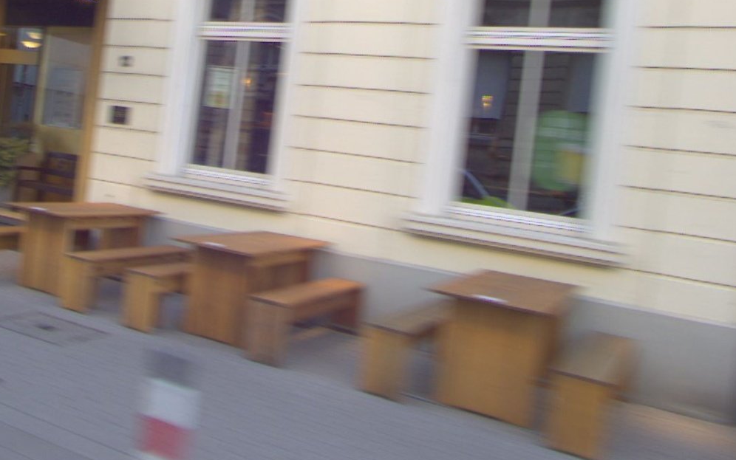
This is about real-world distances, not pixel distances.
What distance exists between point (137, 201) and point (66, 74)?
3.61m

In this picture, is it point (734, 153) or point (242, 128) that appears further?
point (242, 128)

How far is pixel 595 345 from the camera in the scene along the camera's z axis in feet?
19.1

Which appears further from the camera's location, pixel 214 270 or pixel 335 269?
pixel 335 269

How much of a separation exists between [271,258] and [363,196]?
115 cm

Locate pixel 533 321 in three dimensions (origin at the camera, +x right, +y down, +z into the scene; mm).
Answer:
(1014, 543, 4899)

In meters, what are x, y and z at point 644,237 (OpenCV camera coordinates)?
(2.06, 0.03, 5.98)

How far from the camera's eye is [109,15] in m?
7.90

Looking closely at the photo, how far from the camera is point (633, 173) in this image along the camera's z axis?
5.98m

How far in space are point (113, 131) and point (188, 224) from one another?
1439mm

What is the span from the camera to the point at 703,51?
5762 millimetres

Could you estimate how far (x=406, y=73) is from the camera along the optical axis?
658 cm

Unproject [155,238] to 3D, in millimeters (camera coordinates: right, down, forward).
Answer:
(-2273, 93, 7579)

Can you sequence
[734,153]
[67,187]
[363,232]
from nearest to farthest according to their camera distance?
[734,153] < [363,232] < [67,187]

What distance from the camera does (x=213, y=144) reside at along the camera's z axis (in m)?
7.83

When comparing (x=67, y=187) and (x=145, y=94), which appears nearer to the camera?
(x=145, y=94)

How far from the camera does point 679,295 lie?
589 cm

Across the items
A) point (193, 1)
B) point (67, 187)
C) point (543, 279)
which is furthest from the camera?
point (67, 187)

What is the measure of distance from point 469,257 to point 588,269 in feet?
3.02

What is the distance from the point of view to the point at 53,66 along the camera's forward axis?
10.4 meters

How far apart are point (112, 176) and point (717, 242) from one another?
18.9ft

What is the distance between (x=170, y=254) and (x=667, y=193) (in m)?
4.30

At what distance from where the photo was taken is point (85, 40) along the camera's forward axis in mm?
10142
